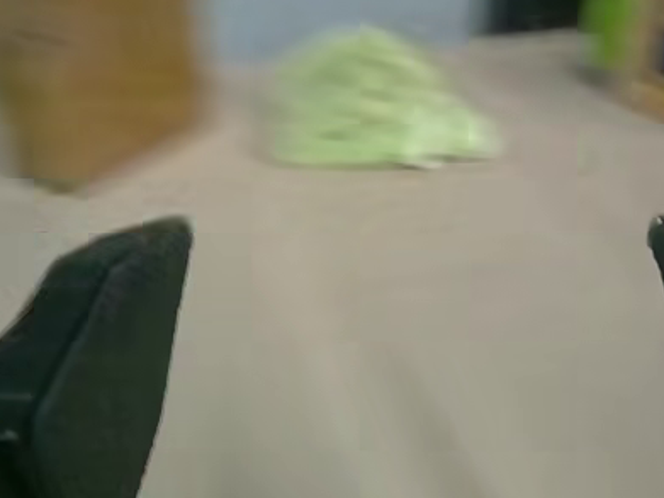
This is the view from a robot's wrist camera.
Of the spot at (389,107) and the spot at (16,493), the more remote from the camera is the spot at (389,107).
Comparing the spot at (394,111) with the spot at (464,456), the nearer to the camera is the spot at (464,456).
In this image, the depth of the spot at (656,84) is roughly fifty centimetres.
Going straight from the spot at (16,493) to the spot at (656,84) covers fifty-four centimetres.
